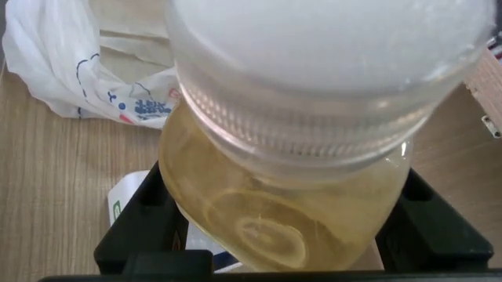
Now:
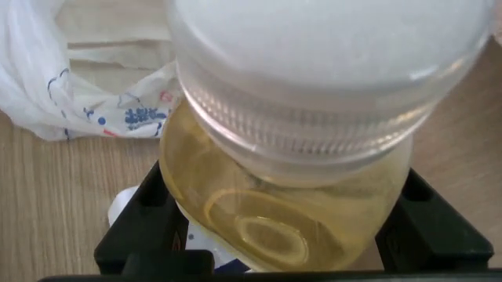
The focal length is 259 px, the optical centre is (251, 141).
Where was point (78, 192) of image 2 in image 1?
[83, 169]
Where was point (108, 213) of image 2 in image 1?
[108, 194]
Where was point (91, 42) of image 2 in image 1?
[112, 31]
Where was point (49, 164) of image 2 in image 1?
[58, 138]
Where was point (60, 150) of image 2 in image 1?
[70, 126]
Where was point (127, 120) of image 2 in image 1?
[137, 109]
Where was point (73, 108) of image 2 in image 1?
[97, 90]
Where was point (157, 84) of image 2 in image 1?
[168, 80]
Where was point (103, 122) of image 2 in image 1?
[122, 108]
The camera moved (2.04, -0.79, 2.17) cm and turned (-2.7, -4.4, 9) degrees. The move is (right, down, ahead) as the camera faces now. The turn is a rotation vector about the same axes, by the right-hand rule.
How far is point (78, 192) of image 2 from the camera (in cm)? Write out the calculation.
Match in image 1: (83, 169)
Lens distortion: small
With the camera's turn undone = (83, 169) rotated by (2.7, 4.4, -9) degrees = (116, 179)
Parallax in x = 116 - 78 = 38 px
Pixels from centre = 116 - 251 = -135 px
Depth = (focal length · move right - pixels from centre · move ahead) / parallax = (259 · 2.04 - (-135) · 2.17) / 38 = (528.36 - (-292.95)) / 38 = 821.31 / 38 = 21.6 cm
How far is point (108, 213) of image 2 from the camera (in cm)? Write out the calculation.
Match in image 1: (108, 194)
Lens distortion: small
With the camera's turn undone = (108, 194) rotated by (2.7, 4.4, -9) degrees = (143, 199)
Parallax in x = 143 - 108 = 35 px
Pixels from centre = 143 - 251 = -108 px
Depth = (focal length · move right - pixels from centre · move ahead) / parallax = (259 · 2.04 - (-108) · 2.17) / 35 = (528.36 - (-234.36)) / 35 = 762.72 / 35 = 21.8 cm
